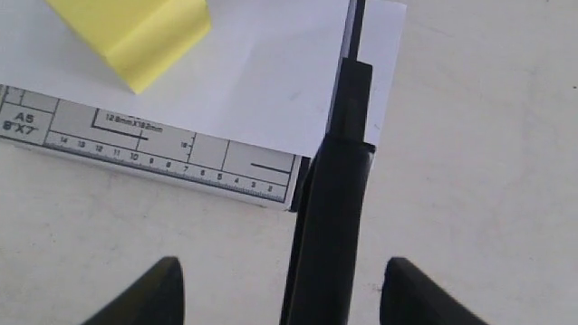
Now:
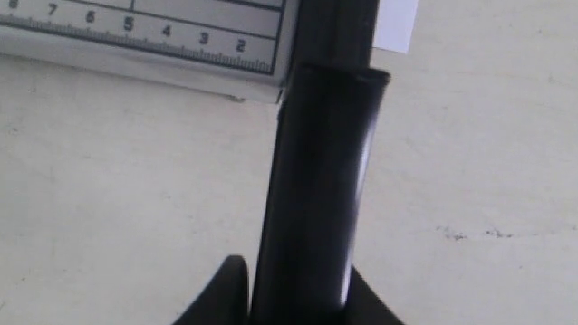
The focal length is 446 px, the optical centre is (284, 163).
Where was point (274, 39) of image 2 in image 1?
[286, 186]
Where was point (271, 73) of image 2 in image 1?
[283, 202]
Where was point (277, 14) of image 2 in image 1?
[288, 175]
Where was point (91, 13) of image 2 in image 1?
[203, 171]
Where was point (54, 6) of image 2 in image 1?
[187, 167]
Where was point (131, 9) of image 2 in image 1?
[221, 170]
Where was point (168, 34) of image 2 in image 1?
[237, 182]
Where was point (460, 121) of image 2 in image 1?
[382, 225]
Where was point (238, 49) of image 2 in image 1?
[268, 190]
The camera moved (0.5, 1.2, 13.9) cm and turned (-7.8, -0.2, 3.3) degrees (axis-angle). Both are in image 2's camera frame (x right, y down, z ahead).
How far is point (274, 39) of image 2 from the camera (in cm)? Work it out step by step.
In image 1: (286, 186)
Lens distortion: small
Corrected for the turn = (286, 186) rotated by (7.8, 0.2, -3.3) degrees = (287, 125)
Disparity in y = 125 - 39 = 86 px
Pixels from centre = 125 - 163 = -38 px
Depth = (focal length · move down - pixels from centre · move ahead) / disparity = (446 · 1.2 - (-38) · 13.9) / 86 = (535.2 - (-528.2)) / 86 = 1063.4 / 86 = 12.4 cm
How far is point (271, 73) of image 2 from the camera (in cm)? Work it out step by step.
In image 1: (283, 202)
Lens distortion: small
Corrected for the turn = (283, 202) rotated by (7.8, 0.2, -3.3) degrees = (285, 141)
Disparity in y = 141 - 73 = 68 px
Pixels from centre = 141 - 163 = -22 px
Depth = (focal length · move down - pixels from centre · move ahead) / disparity = (446 · 1.2 - (-22) · 13.9) / 68 = (535.2 - (-305.8)) / 68 = 841 / 68 = 12.4 cm
